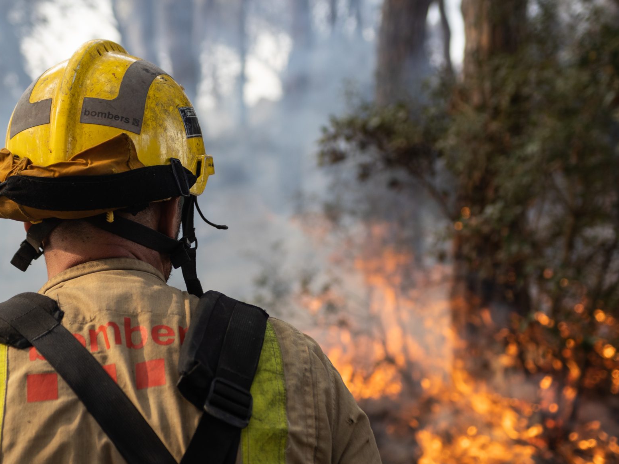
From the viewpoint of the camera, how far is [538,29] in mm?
4579

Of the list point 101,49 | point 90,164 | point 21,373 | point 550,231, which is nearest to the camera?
point 21,373

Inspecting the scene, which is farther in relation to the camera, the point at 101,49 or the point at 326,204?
the point at 326,204

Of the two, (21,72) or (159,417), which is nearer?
(159,417)

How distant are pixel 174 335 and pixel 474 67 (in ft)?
14.9

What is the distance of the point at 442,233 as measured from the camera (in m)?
4.92

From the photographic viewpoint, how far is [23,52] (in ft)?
36.2

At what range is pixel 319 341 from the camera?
657cm

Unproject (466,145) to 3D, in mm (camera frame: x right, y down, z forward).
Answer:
(1338, -743, 4667)

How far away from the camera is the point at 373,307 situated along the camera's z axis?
22.5 feet

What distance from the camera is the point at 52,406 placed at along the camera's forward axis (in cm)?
99

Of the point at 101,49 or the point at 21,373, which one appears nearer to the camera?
the point at 21,373

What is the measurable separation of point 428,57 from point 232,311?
27.2 feet

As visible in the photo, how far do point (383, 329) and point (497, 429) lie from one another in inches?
74.5

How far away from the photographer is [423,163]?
5319 mm

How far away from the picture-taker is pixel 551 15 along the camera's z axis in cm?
453

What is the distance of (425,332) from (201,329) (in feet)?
17.2

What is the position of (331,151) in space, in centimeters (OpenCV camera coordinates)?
(20, -79, 520)

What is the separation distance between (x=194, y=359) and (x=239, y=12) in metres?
24.5

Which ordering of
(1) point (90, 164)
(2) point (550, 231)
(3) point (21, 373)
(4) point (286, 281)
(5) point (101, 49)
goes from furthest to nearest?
(4) point (286, 281), (2) point (550, 231), (5) point (101, 49), (1) point (90, 164), (3) point (21, 373)

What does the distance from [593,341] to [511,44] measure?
2.68 meters

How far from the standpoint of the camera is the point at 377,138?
5.13 metres

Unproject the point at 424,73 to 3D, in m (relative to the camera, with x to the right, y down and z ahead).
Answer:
(1.75, -2.45, 8.41)
